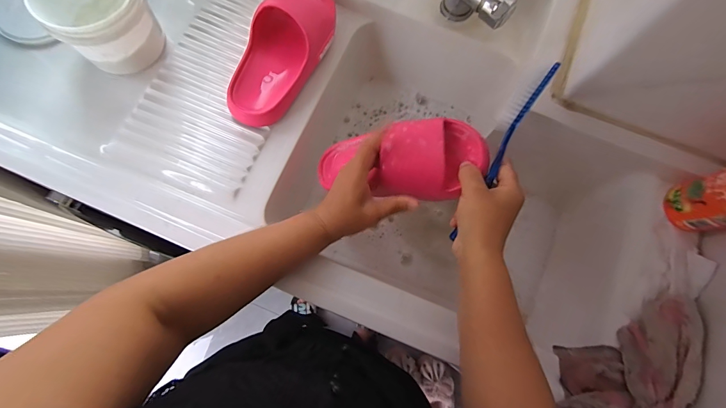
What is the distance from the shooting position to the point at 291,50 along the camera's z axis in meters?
0.524

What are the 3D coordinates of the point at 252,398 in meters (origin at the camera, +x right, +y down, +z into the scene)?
(-0.069, 0.122, 0.225)

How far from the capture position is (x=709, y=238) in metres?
0.447

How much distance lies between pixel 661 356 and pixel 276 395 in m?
0.417

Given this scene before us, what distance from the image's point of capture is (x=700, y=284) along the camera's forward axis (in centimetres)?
43.4

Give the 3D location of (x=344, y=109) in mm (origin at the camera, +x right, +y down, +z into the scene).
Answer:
(-32, -168, 635)

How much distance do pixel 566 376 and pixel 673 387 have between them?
0.102m

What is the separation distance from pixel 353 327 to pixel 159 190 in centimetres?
75.8

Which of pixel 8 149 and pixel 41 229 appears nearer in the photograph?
pixel 8 149

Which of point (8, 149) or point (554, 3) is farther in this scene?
point (8, 149)

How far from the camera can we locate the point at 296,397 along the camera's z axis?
0.241 meters

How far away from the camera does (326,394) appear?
0.831ft

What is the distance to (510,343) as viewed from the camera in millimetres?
319

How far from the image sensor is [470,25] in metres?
0.556

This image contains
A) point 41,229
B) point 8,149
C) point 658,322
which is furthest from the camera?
point 41,229

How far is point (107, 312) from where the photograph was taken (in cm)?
28.1

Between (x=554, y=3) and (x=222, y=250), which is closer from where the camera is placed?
(x=222, y=250)

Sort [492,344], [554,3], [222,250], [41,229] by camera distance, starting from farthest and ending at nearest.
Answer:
[41,229], [554,3], [222,250], [492,344]

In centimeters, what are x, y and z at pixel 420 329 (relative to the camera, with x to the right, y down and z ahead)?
(6.9, 14.9, 42.9)

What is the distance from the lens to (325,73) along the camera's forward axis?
53.7cm

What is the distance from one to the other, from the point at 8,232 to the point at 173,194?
0.310m

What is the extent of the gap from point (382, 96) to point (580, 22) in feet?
1.061

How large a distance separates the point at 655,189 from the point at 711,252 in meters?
0.094
